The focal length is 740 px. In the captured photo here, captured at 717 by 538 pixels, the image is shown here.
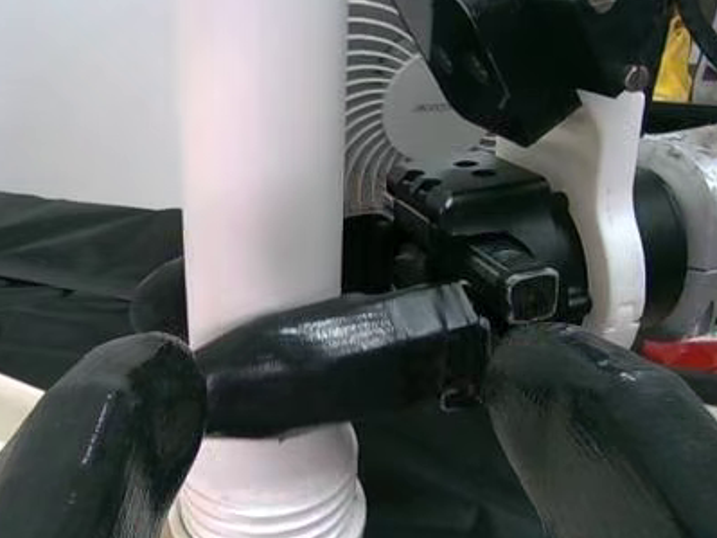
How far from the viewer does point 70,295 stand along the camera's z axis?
13.75 inches

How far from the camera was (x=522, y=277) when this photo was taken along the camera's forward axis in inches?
6.39

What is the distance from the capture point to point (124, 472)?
65 millimetres

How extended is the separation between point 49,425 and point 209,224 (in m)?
0.096

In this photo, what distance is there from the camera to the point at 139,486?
2.73 inches

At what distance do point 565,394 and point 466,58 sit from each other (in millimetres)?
99

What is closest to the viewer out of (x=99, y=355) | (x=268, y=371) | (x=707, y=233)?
(x=99, y=355)

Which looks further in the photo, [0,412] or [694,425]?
[0,412]

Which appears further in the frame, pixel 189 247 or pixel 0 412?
pixel 0 412

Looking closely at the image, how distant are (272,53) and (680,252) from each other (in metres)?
0.121

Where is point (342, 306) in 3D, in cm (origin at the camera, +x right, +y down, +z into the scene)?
(-0.4, 0.8, 15.2)

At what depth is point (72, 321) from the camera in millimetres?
328

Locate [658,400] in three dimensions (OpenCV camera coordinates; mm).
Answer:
(29, 13, 72)

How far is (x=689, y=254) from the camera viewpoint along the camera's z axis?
0.664 feet

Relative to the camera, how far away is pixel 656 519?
0.208 ft

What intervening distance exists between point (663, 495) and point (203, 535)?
15.3 cm

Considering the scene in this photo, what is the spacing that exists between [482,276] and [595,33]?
0.179ft

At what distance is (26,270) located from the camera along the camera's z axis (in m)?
0.370

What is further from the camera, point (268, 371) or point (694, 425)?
point (268, 371)

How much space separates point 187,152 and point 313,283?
0.134ft

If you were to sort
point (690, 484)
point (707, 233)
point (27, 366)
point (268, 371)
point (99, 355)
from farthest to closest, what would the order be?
1. point (27, 366)
2. point (707, 233)
3. point (268, 371)
4. point (99, 355)
5. point (690, 484)

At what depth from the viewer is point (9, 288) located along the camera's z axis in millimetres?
353

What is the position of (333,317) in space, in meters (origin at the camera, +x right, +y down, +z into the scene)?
(-0.005, 0.010, 0.150)
